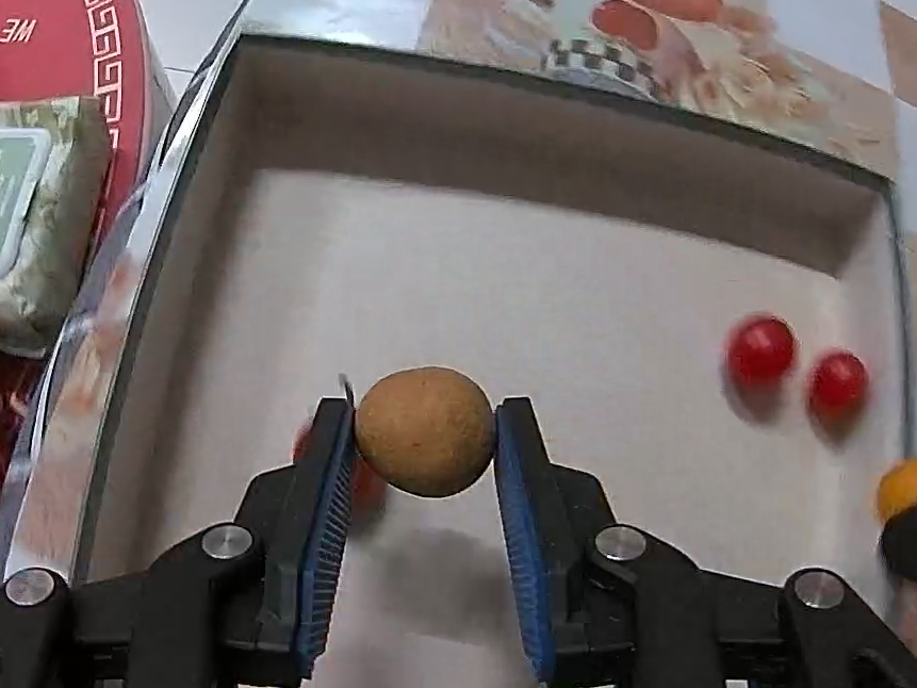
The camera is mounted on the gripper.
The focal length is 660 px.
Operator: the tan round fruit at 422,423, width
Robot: approx. 1.0in
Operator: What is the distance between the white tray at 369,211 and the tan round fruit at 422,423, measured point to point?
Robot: approx. 3.6in
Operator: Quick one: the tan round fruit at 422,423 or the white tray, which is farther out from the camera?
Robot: the white tray
